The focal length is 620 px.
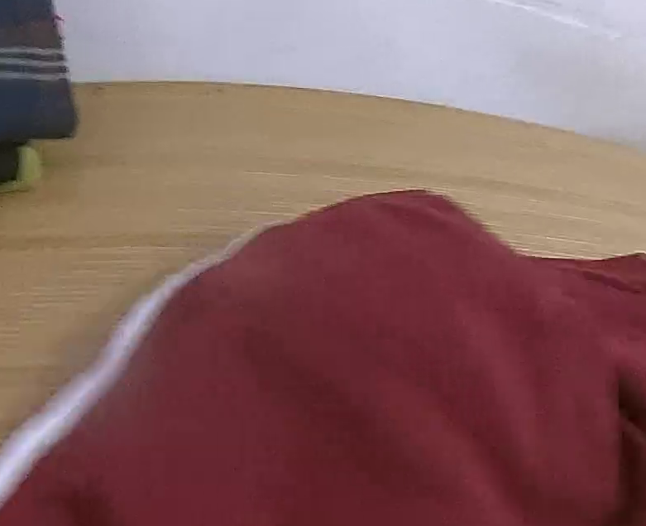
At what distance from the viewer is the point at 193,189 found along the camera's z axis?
1.682 feet

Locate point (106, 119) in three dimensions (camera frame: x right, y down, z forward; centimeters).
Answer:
(-22.3, -15.6, 60.5)

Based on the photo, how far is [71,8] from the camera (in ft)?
2.06

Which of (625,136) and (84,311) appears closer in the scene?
(84,311)

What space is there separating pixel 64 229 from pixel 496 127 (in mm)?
507

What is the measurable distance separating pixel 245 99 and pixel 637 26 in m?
0.52

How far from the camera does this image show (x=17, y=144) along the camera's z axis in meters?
0.47

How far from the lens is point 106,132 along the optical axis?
22.89 inches

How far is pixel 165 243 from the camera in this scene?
449 millimetres

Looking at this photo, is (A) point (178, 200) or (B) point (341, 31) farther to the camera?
(B) point (341, 31)

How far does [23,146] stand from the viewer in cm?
48.0

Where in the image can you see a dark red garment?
(427,402)

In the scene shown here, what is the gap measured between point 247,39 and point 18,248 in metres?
0.39

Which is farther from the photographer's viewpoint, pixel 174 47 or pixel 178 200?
pixel 174 47

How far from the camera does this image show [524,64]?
0.75 metres

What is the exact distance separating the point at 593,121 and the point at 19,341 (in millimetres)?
770

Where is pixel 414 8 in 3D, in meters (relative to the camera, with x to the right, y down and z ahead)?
(0.100, -0.310, 0.694)

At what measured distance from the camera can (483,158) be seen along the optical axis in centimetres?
64.3
